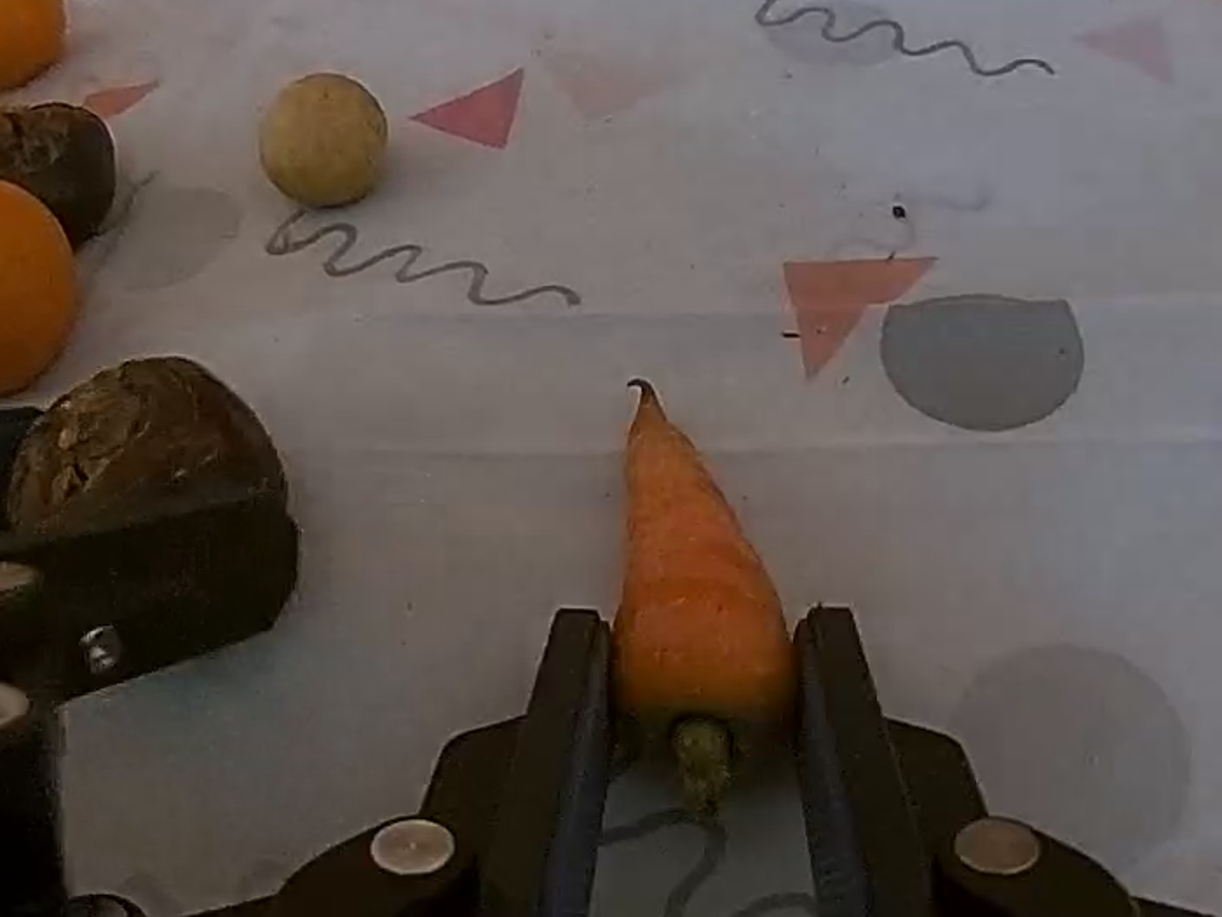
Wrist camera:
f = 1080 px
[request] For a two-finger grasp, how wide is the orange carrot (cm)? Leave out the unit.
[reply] 2
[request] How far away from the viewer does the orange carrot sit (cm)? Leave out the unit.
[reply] 11
